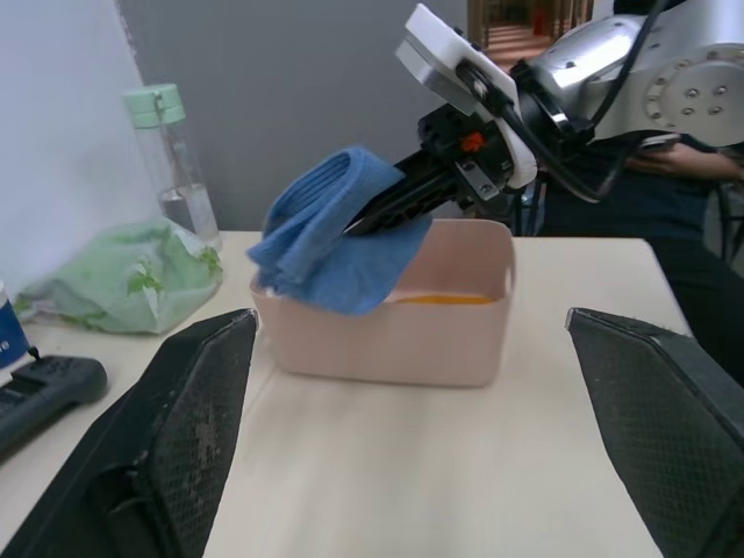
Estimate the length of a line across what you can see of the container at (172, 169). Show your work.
True size ≈ 6.9 cm
Endpoints: (150, 177), (196, 162)
Apparent size = √((196 − 150)² + (177 − 162)²) = 48 px
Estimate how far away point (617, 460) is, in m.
0.08
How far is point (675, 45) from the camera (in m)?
0.24
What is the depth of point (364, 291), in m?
0.30
